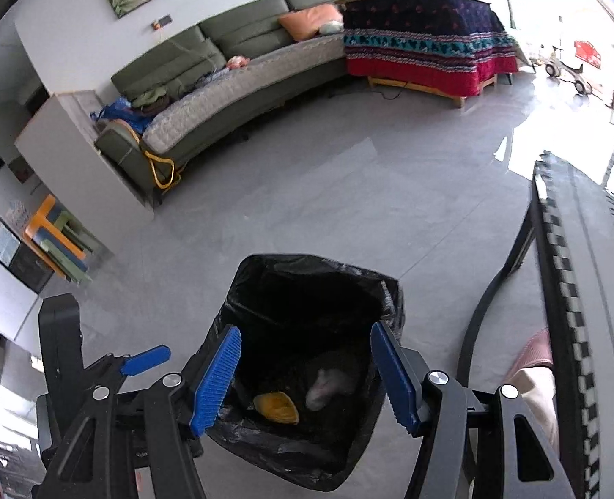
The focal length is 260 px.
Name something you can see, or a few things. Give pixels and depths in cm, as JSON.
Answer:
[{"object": "black bin bag", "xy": [305, 274], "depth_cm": 45.1}, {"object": "yellow cup", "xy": [275, 407], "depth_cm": 45.3}]

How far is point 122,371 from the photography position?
17.7 centimetres

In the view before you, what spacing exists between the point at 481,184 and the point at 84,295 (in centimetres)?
207.9

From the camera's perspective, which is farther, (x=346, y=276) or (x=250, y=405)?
(x=250, y=405)

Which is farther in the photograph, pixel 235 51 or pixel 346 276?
pixel 235 51

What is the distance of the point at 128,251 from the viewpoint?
1.20 metres

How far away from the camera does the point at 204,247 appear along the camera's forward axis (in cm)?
96.4

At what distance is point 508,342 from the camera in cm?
43.0

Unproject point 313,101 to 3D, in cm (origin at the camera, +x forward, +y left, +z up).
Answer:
(155.5, -4.0, 99.7)

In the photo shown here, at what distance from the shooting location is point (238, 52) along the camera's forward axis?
144.6 cm

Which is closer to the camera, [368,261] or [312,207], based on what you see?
[368,261]

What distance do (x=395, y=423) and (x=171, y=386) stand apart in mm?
527

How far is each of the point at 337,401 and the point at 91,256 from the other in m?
1.82

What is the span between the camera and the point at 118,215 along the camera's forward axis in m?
1.15

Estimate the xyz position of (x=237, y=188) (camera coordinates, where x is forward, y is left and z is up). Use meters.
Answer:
(1.145, 0.315, 0.282)

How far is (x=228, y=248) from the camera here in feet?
2.99

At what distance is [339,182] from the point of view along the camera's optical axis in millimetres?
941

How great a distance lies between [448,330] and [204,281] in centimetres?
76.1
